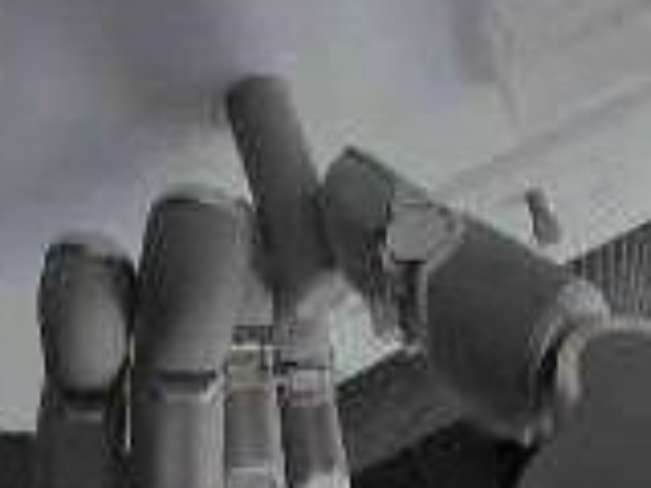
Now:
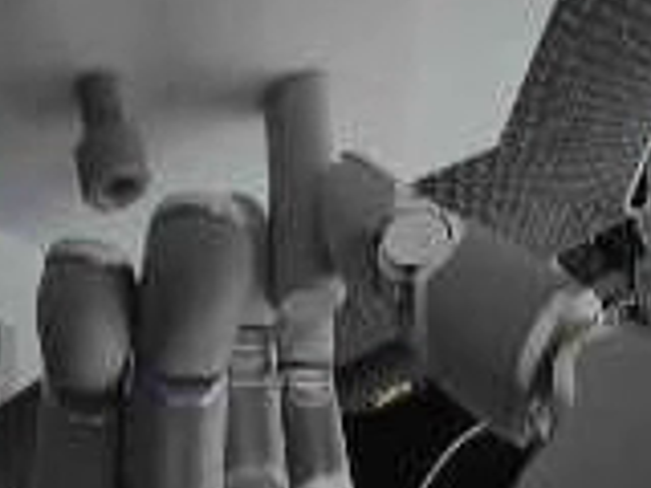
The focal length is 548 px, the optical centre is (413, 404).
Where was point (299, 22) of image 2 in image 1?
[603, 154]
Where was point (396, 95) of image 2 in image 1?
[631, 179]
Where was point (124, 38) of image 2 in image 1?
[543, 166]
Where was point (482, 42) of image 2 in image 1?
out of view
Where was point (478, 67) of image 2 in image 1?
out of view
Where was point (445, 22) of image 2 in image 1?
out of view
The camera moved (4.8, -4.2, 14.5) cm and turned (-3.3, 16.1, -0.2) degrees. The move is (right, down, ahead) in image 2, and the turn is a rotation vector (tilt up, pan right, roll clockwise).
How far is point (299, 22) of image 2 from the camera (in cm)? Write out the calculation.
Match in image 1: (603, 154)
Lens distortion: too large to triangulate
Estimated depth: about 11.4 cm
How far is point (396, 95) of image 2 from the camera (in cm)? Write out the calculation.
Match in image 1: (631, 179)
Lens distortion: too large to triangulate
Estimated depth: about 17.4 cm
